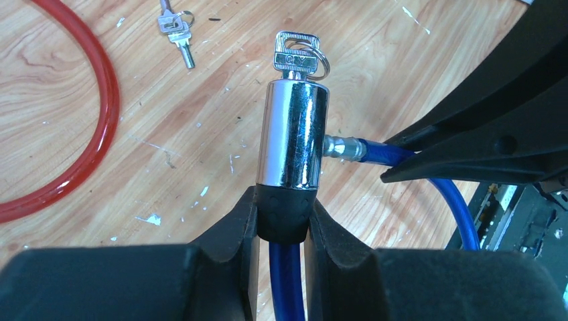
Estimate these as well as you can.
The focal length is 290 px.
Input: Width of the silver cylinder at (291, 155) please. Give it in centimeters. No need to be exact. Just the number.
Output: 2
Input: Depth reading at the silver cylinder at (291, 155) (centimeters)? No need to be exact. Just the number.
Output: 10
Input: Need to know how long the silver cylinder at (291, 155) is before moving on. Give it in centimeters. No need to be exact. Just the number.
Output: 4
